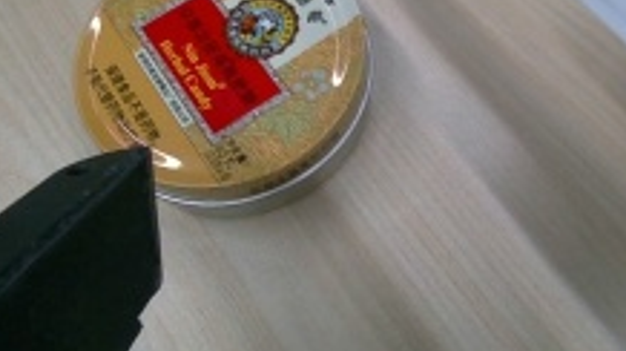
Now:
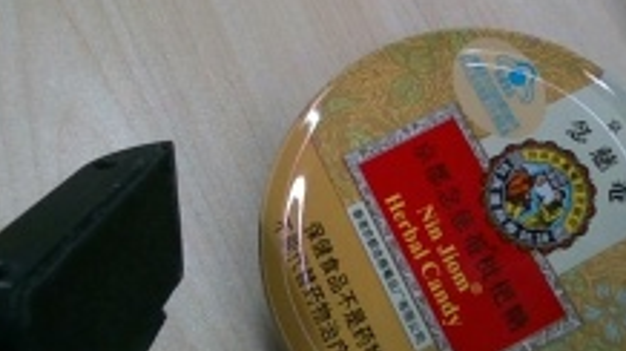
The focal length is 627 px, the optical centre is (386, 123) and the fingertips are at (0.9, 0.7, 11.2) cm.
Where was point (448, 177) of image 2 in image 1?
[202, 25]
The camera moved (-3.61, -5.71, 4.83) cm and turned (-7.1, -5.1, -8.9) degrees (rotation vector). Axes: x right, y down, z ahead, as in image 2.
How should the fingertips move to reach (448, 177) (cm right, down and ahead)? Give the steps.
Same point in image 1: (202, 25)
Lens distortion: small
Without the rotation = (202, 25) rotated by (7.1, 5.1, 8.9) degrees = (280, -77)
Shift in y = -77 − 177 = -254 px
Pixels from centre = -77 − 123 = -200 px
Depth = (focal length × move down − pixels from centre × move ahead) / shift = (627 × (-5.71) − (-200) × 4.83) / (-254) = (-3580.17 − (-966)) / (-254) = -2614.17 / (-254) = 10.3 cm
Right of the camera = (x − centre x) × depth / focal length = (448 − 386) × 10.3 / 627 = 1.0 cm
Down from the camera = (y − centre y) × depth / focal length = (177 − 123) × 10.3 / 627 = 0.9 cm
Offset = (right, down, depth) − fingertips = (1.0, 0.9, 10.3) − (0.9, 0.7, 11.2) = (0.1, 0.2, -0.9) cm
Would closing now pinch that exact spot? yes
